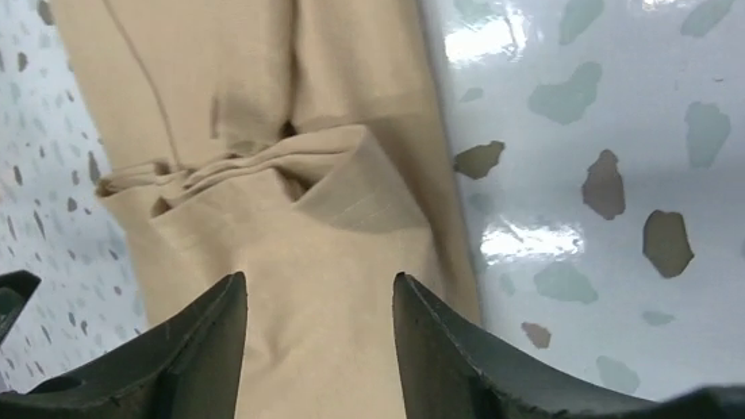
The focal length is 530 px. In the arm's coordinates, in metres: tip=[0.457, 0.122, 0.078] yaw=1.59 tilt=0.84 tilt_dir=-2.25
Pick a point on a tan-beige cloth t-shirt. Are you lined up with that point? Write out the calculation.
Tan-beige cloth t-shirt: at (238, 25)
Where the gripper would land, going straight down: (414, 233)
Error right in the picture ≈ -0.080 m
Error up in the picture ≈ 0.068 m
Picture right, in the arm's axes = (cos(yaw), sin(yaw)) = (cos(1.59), sin(1.59)) = (-0.019, 1.000)
Picture up, in the arm's axes = (-sin(yaw), cos(yaw)) = (-1.000, -0.019)
Move = error right · picture right + error up · picture up = -0.080 · (-0.019, 1.000) + 0.068 · (-1.000, -0.019) = (-0.066, -0.081) m
Target = tip + move = (0.457, 0.122) + (-0.066, -0.081) = (0.391, 0.041) m
Distance to move = √((-0.066)² + (-0.081)²) = 0.104 m
Lined up (within 0.02 m)? 0.104 ≥ 0.02, so no
